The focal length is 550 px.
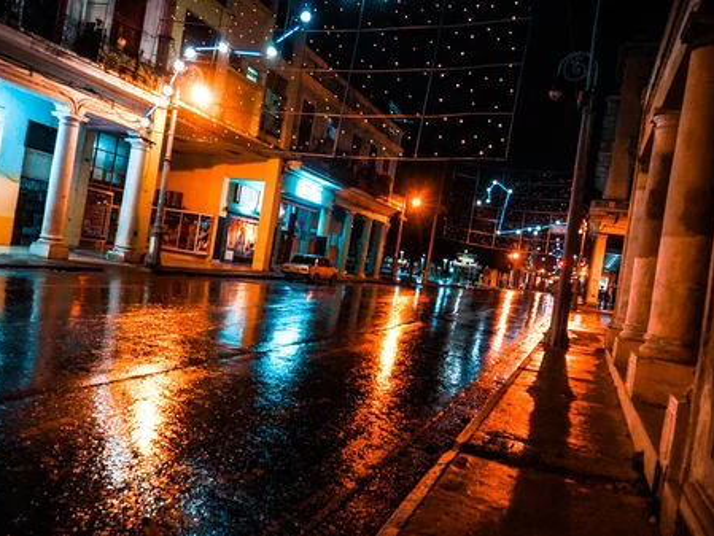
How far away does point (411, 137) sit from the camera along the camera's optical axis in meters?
48.0

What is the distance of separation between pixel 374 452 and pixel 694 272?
4.61m

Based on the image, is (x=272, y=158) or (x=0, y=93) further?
(x=272, y=158)

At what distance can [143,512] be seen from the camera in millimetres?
3283

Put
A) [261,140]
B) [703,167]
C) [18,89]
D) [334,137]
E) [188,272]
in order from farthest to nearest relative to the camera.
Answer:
[334,137]
[261,140]
[188,272]
[18,89]
[703,167]

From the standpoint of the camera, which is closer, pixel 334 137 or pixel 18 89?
pixel 18 89

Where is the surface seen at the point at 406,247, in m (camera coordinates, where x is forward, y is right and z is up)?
(63.72, 5.65, 2.40)

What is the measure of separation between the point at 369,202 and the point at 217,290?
26.4 meters

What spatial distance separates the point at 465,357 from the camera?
11.4m

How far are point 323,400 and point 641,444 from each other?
3.31 meters

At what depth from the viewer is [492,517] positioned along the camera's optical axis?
374 cm

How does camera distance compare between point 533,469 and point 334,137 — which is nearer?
point 533,469

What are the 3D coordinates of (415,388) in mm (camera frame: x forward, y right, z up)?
(7854, 832, -1723)

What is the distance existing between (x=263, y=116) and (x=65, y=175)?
12566 millimetres

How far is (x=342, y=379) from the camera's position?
761 cm

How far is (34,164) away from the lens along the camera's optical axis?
20.9m

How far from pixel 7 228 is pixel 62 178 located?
12.5ft

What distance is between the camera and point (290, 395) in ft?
21.0

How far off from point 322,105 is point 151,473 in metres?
33.0

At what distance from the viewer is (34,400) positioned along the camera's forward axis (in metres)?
4.89

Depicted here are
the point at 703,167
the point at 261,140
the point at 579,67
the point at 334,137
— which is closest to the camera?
the point at 703,167

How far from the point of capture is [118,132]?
24.0 m

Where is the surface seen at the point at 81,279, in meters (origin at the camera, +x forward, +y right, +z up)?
(15.10, -7.79, -0.31)
